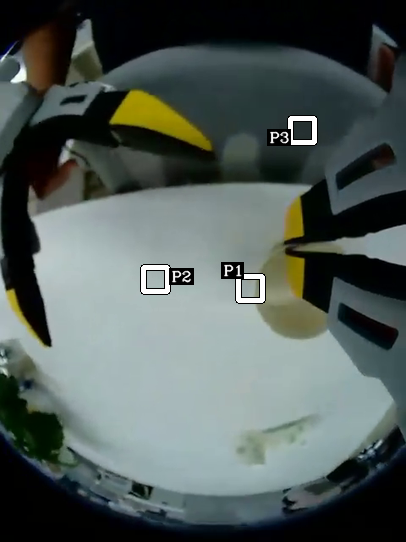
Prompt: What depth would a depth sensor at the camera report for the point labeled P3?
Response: Its depth is about 6.8 inches.

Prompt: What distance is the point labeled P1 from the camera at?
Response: 8.4 inches or so.

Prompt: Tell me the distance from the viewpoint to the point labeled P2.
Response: It's roughly 9.0 inches from the lens.

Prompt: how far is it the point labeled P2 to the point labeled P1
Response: I get 4.8 inches.

